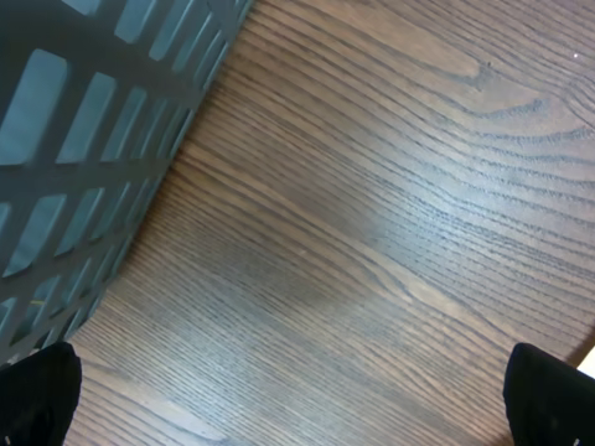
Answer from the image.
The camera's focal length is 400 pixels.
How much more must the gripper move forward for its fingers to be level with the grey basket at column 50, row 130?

Only counting the approach direction, the grey basket at column 50, row 130 is forward of the fingertip plane by 27 mm.

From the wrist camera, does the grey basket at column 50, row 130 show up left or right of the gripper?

To center on the grey basket at column 50, row 130, the arm must translate left.

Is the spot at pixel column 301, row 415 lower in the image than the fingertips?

Yes.

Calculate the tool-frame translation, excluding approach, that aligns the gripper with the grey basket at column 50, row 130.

To line the gripper up with the grey basket at column 50, row 130 in its own frame, it should move 57 mm left and 50 mm up.

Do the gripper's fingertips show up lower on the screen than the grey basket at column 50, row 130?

Yes.

